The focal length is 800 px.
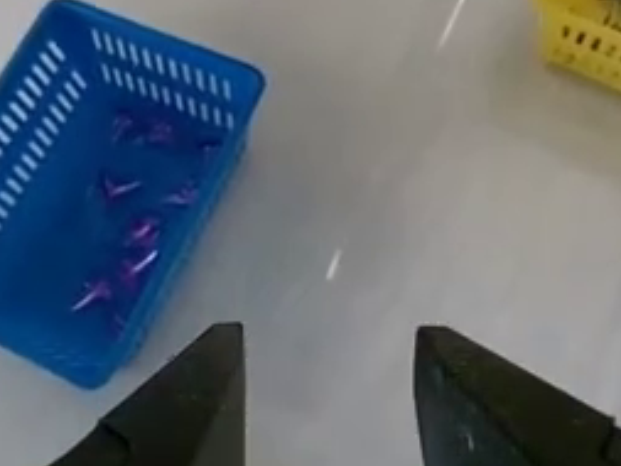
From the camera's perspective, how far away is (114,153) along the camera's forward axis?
394 mm

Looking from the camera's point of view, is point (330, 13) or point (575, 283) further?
point (330, 13)

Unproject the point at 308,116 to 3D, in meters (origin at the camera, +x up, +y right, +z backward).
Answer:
(0.059, -0.002, -0.400)

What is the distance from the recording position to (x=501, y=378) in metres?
0.088

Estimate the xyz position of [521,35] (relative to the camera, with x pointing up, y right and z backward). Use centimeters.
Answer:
(10.0, 10.6, -40.9)

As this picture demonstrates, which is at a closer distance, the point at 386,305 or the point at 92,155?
the point at 386,305

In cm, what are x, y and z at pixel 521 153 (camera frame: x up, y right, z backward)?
(3.8, 10.1, -38.8)

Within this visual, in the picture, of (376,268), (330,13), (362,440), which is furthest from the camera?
(330,13)

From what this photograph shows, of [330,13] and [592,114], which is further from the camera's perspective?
[330,13]

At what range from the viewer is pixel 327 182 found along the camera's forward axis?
388mm

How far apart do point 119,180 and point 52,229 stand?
1.58 inches

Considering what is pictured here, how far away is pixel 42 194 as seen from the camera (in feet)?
1.269

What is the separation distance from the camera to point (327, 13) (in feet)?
1.374

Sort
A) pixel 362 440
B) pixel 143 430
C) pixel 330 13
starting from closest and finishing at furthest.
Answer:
1. pixel 143 430
2. pixel 362 440
3. pixel 330 13

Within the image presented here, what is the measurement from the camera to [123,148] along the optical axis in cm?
39.5

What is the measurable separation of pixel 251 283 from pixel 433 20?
16.6cm

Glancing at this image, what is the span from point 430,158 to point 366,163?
3.1cm

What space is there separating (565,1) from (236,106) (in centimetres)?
17.6

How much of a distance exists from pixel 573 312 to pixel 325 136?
5.59 inches

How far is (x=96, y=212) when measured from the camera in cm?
38.5

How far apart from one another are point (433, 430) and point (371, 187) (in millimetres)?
292

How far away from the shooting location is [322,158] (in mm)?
392

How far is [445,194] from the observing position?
0.383 m
